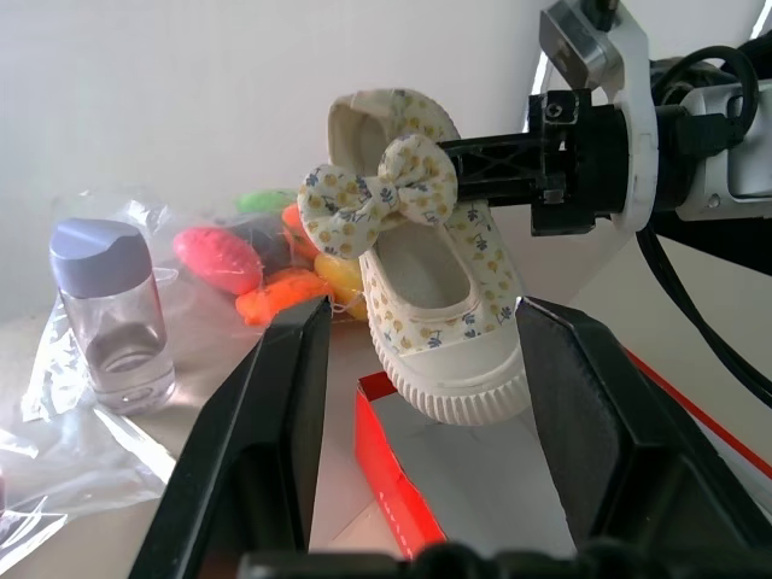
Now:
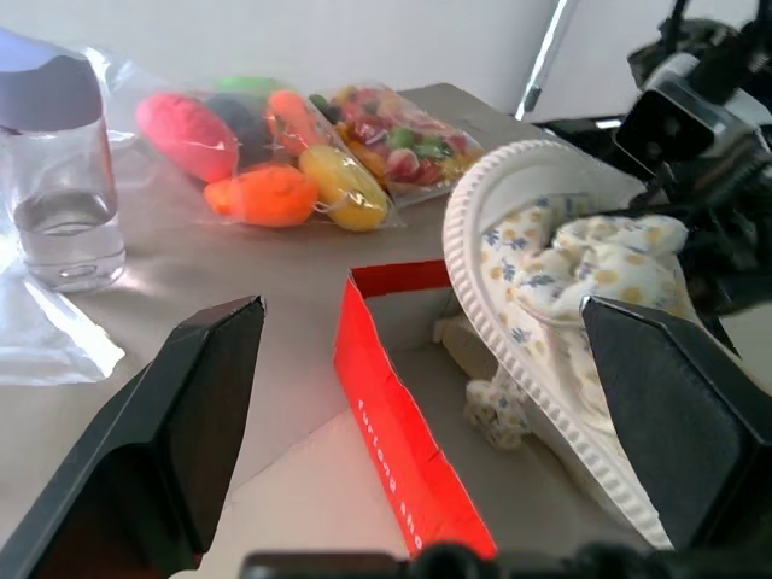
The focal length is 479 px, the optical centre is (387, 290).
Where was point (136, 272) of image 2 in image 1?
[186, 387]
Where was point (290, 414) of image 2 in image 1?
[330, 505]
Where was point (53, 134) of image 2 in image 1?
[116, 295]
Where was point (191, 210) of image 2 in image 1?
[226, 323]
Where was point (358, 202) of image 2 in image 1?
hidden
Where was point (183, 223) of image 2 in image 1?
[221, 336]
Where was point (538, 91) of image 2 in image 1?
hidden
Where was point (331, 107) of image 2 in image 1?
hidden
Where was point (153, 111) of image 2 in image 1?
[188, 245]
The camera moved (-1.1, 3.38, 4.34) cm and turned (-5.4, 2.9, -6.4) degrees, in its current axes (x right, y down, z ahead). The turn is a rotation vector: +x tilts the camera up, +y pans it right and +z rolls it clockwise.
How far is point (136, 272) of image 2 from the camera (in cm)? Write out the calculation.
Same point in image 1: (186, 387)
Lens distortion: small
With the camera's turn undone = (186, 387) rotated by (5.4, -2.9, 6.4) degrees = (152, 318)
Parallax in y = 318 − 272 = 46 px
Pixels from centre = 318 − 290 = 28 px
Depth = (focal length × move down − pixels from centre × move ahead) ÷ parallax = (479 × 3.38 − 28 × 4.34) ÷ 46 = (1619.02 − 121.52) ÷ 46 = 1497.5 ÷ 46 = 32.6 cm
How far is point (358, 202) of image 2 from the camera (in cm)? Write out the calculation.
Same point in image 1: hidden, so can't triangulate
Estimated depth ≈ 37.7 cm
